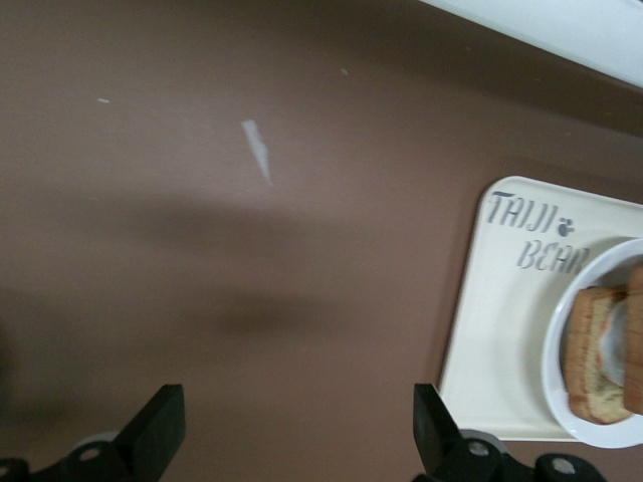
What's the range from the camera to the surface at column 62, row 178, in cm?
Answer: I'd estimate 28.3 cm.
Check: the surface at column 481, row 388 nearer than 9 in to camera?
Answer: No.
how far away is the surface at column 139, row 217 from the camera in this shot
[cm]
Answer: The depth is 29.9 cm.
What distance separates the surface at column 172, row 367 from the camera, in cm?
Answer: Estimated at 32.1 cm.
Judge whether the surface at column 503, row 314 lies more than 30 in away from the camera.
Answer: No.
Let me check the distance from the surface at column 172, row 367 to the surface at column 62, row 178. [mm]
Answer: Best guess: 168 mm.
